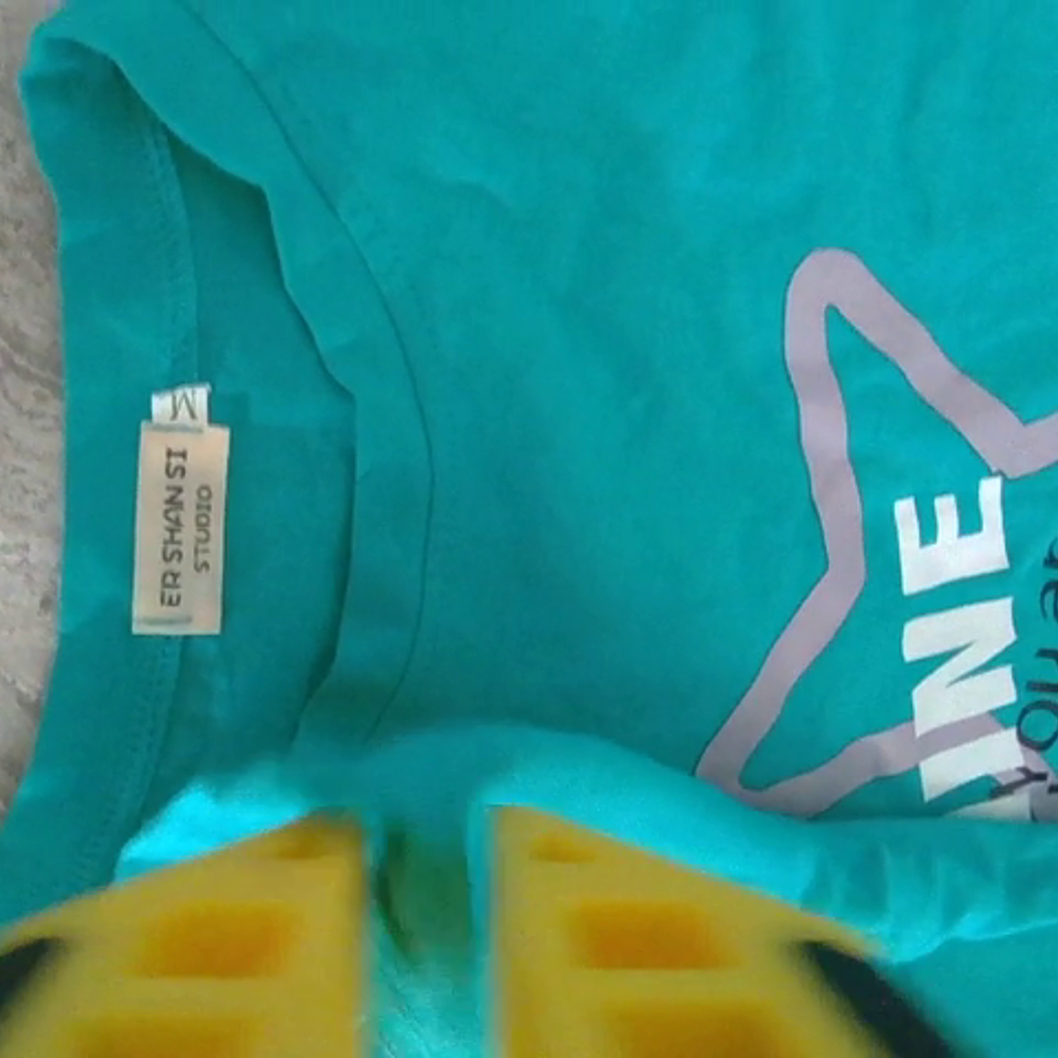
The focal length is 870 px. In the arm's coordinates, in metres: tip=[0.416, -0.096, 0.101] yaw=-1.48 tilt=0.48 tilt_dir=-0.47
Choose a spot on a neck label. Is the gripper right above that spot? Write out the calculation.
Neck label: pixel (181, 512)
Going straight down, the gripper lands at: (324, 700)
Offset right in the picture ≈ -0.026 m
Offset up in the picture ≈ 0.035 m
Picture right, in the arm's axes = (cos(yaw), sin(yaw)) = (cos(-1.48), sin(-1.48)) = (0.091, -0.996)
Picture up, in the arm's axes = (-sin(yaw), cos(yaw)) = (0.996, 0.091)
Move = offset right · picture right + offset up · picture up = -0.026 · (0.091, -0.996) + 0.035 · (0.996, 0.091) = (0.032, 0.029) m
New position = tip + move = (0.416, -0.096) + (0.032, 0.029) = (0.448, -0.067) m
Distance to move = √(0.032² + 0.029²) = 0.043 m
Lined up (within 0.02 m)? 0.043 ≥ 0.02, so no
